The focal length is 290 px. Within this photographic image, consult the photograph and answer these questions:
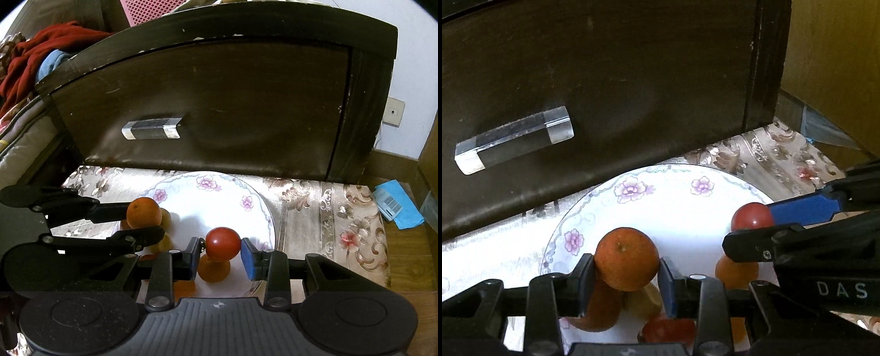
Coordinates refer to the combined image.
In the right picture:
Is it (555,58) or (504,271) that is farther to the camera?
(504,271)

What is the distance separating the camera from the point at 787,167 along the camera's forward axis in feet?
0.934

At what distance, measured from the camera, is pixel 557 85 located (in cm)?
19.0

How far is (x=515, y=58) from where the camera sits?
163 millimetres

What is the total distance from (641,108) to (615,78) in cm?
3.7

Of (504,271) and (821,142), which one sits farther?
(821,142)

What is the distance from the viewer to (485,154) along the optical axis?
6.93 inches

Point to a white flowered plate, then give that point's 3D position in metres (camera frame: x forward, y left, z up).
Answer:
(664,192), at (0.241, -0.003, -0.012)

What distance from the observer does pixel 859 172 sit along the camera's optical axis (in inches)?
5.68

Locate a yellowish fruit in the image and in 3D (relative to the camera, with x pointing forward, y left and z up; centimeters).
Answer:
(645, 301), at (17.1, 0.9, -7.7)

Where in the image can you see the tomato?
(750, 215)

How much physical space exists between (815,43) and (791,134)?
516 mm

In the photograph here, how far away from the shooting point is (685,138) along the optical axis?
278 mm

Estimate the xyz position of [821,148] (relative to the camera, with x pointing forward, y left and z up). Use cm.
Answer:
(75.6, -46.8, 9.1)

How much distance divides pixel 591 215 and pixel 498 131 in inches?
3.75

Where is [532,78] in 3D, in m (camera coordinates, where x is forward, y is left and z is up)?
(0.178, 0.086, 0.070)

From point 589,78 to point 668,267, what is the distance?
0.471 feet

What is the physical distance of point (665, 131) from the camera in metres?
0.263

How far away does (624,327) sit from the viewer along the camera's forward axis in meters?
0.172

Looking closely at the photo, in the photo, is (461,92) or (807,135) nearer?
(461,92)
